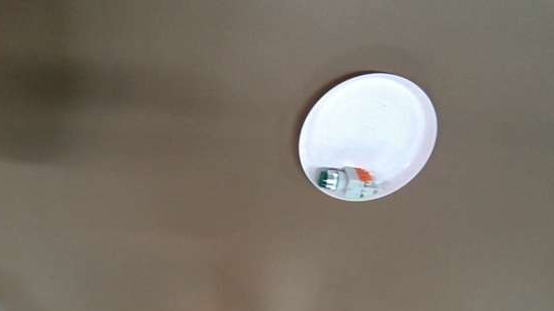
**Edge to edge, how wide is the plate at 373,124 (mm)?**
186

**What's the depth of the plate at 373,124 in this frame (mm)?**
527

